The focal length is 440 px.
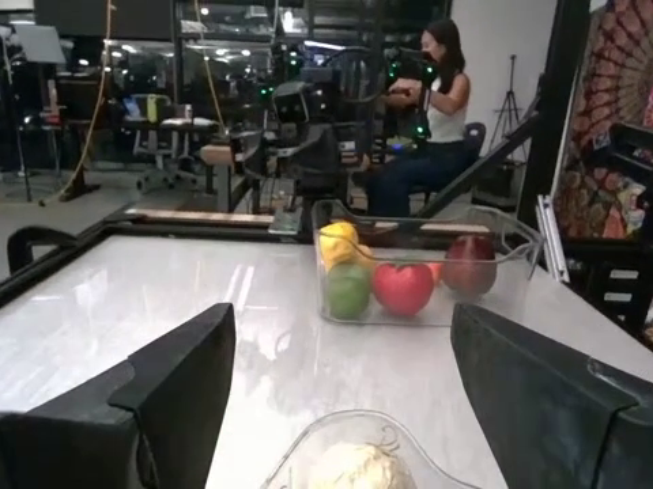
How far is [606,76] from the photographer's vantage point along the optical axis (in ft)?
9.54

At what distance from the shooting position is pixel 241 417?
351 mm

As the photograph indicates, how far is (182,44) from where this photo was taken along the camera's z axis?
4.33 m

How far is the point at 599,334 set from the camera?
52.0 cm

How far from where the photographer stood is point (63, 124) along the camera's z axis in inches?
159.19

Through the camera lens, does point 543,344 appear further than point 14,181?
No

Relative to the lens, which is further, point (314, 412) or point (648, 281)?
point (648, 281)

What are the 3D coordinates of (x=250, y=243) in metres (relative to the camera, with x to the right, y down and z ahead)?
(-0.133, -0.001, 0.765)

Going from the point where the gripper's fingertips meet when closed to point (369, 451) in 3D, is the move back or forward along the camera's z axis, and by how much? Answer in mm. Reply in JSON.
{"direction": "forward", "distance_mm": 66}

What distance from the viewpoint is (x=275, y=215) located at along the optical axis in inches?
34.04

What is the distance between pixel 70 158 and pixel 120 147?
20.11 inches

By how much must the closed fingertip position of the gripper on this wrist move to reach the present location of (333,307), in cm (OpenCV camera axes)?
(0.4, 5.3, 40.2)

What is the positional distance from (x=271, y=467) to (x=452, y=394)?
0.18 m

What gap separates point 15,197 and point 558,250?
4.90 metres

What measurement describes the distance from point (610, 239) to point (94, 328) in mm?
867

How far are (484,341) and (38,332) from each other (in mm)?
497

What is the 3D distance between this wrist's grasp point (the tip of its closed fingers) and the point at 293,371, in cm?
32.5

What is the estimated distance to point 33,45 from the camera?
404.1cm

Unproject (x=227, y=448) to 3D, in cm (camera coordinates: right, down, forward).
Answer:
(-7.3, 15.1, 31.9)

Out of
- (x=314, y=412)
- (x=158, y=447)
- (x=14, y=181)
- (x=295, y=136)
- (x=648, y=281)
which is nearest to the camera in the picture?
(x=158, y=447)

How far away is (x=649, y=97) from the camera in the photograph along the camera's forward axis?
258.7cm

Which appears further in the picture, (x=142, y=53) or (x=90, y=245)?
(x=142, y=53)

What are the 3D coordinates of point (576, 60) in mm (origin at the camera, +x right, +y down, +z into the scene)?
(374, -277, 679)

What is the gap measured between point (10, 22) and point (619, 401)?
216.36 inches

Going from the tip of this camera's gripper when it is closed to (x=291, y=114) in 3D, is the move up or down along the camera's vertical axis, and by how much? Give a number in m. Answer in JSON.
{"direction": "up", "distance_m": 0.193}

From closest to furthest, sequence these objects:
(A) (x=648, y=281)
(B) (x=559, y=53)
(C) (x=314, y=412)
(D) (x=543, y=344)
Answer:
(D) (x=543, y=344), (C) (x=314, y=412), (B) (x=559, y=53), (A) (x=648, y=281)

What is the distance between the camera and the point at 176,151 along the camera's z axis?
4411 mm
